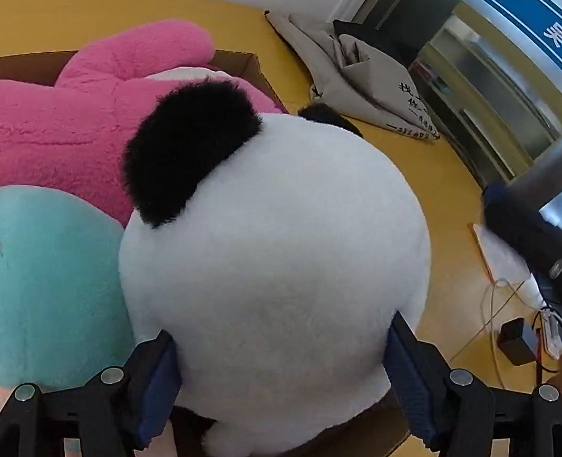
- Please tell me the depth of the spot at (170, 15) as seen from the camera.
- 0.468 m
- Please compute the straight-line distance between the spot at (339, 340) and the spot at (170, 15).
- 0.602 m
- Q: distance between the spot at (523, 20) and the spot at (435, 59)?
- 0.275 m
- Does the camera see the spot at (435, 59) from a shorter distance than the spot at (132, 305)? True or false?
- False
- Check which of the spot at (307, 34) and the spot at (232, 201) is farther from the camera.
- The spot at (307, 34)
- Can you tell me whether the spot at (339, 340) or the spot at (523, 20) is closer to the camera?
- The spot at (339, 340)
